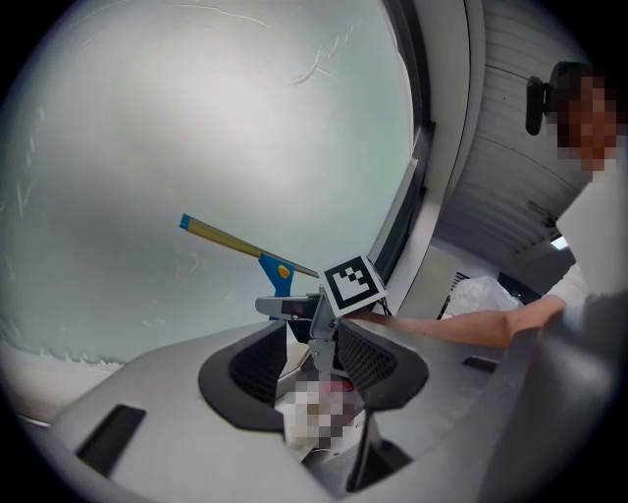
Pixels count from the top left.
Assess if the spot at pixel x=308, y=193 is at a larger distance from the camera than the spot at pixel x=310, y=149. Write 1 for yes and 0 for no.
1

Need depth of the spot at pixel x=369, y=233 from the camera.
Approximately 26.3 inches

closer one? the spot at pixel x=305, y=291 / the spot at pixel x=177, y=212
The spot at pixel x=177, y=212

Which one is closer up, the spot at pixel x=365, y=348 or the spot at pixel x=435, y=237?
The spot at pixel x=365, y=348

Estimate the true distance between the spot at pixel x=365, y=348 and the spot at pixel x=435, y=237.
Approximately 138.8 inches

